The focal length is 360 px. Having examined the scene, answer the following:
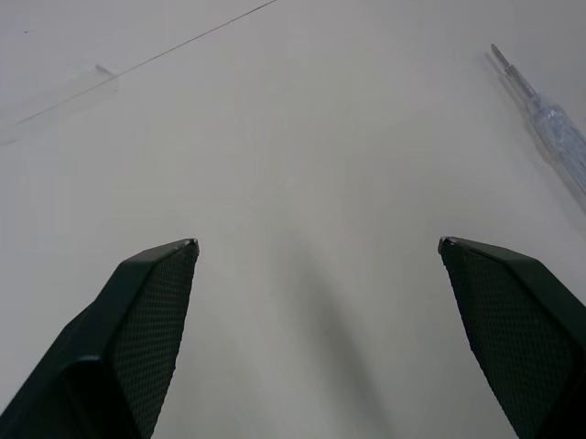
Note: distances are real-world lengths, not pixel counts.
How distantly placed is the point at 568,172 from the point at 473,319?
15.6 centimetres

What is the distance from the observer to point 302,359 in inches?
6.84

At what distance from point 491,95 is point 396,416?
0.644ft

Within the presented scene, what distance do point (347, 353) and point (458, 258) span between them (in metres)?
0.095

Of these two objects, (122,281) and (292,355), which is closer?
(122,281)

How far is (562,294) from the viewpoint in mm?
64

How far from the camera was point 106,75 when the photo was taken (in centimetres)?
33.1

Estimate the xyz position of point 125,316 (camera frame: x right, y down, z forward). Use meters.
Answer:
(-0.028, 0.016, 0.060)

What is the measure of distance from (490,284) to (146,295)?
7.1 cm

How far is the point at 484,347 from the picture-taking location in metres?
0.080

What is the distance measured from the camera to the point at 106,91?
0.319 meters

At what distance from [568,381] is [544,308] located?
0.46 inches

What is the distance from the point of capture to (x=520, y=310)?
0.220ft

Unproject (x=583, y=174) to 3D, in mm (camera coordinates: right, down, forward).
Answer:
(152, -24, 185)

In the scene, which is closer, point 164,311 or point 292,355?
point 164,311

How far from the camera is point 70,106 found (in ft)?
1.055

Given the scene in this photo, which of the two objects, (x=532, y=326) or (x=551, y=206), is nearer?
(x=532, y=326)

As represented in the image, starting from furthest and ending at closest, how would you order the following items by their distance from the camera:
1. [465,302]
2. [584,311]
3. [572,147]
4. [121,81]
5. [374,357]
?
[121,81], [572,147], [374,357], [465,302], [584,311]

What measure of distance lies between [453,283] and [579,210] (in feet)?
0.438

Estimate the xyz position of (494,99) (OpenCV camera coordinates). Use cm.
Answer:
(12.7, -7.6, 22.3)

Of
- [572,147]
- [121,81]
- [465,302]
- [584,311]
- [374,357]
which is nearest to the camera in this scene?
[584,311]

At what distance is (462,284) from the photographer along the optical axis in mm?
90

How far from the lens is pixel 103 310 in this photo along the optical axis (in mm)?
61
